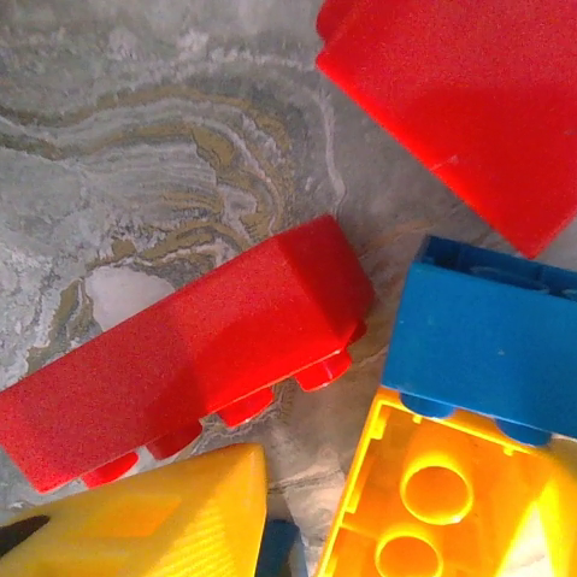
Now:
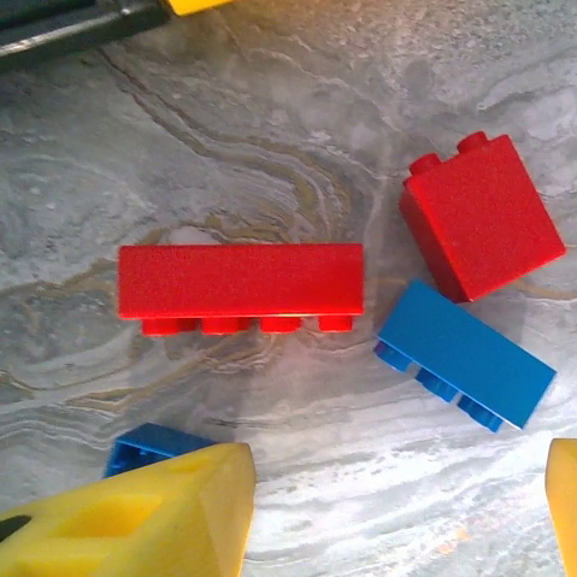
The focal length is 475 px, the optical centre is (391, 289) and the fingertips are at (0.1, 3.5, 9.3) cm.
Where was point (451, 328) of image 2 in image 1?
[504, 328]
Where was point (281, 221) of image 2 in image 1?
[205, 207]
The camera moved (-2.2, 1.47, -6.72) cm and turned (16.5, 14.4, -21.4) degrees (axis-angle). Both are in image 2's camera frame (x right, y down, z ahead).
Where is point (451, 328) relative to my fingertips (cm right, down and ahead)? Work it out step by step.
Same point in image 1: (504, 328)
Lens distortion: small
Corrected for the turn = (504, 328) rotated by (-16.5, -14.4, 21.4) degrees = (339, 487)
Disparity in y = 487 - 328 = 159 px
Pixels from centre = 487 - 289 = 198 px
Depth = (focal length * move down - pixels from centre * move ahead) / disparity = (475 * 1.47 - 198 * (-6.72)) / 159 = (698.25 - (-1330.56)) / 159 = 2028.81 / 159 = 12.8 cm
Right of the camera = (x - centre x) * depth / focal length = (451 - 391) * 12.8 / 475 = 1.6 cm
Down from the camera = (y - centre y) * depth / focal length = (328 - 289) * 12.8 / 475 = 1.1 cm
Offset = (right, down, depth) - fingertips = (1.6, 1.1, 12.8) - (0.1, 3.5, 9.3) = (1.5, -2.4, 3.5) cm
Between the fingers? no
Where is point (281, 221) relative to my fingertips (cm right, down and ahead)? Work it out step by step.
Same point in image 1: (205, 207)
Lens distortion: small
Corrected for the turn = (205, 207) rotated by (-16.5, -14.4, 21.4) degrees = (84, 248)
Disparity in x = 84 - 281 = -197 px
Pixels from centre = 84 - 391 = -307 px
Depth = (focal length * move right - pixels from centre * move ahead) / disparity = (475 * (-2.2) - (-307) * (-6.72)) / (-197) = (-1045 - 2063.04) / (-197) = -3108.04 / (-197) = 15.8 cm
Right of the camera = (x - centre x) * depth / focal length = (281 - 391) * 15.8 / 475 = -3.7 cm
Down from the camera = (y - centre y) * depth / focal length = (221 - 289) * 15.8 / 475 = -2.3 cm
Offset = (right, down, depth) - fingertips = (-3.7, -2.3, 15.8) - (0.1, 3.5, 9.3) = (-3.8, -5.8, 6.5) cm
Between the fingers? no
